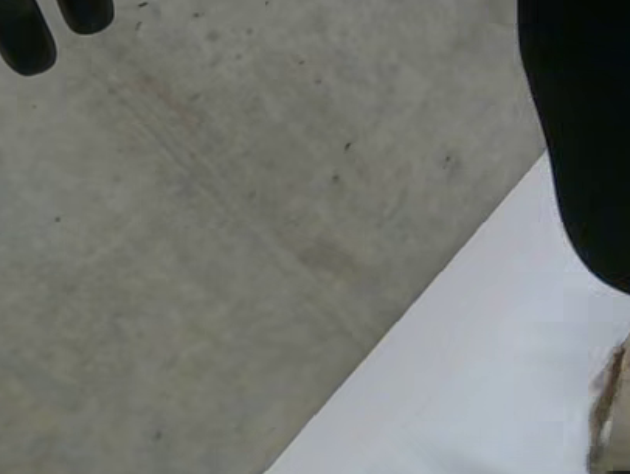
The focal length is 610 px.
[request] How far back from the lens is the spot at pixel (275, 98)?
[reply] 64.5 centimeters
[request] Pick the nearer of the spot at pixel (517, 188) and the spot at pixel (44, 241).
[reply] the spot at pixel (44, 241)
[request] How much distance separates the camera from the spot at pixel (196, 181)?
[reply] 61.4 centimeters
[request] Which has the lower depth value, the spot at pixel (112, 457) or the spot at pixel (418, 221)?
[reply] the spot at pixel (112, 457)
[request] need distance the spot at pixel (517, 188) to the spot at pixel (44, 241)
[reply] 50.6 centimeters
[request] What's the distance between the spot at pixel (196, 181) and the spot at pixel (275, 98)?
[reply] 12.4 centimeters
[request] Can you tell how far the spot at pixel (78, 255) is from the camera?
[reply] 57.5 centimeters
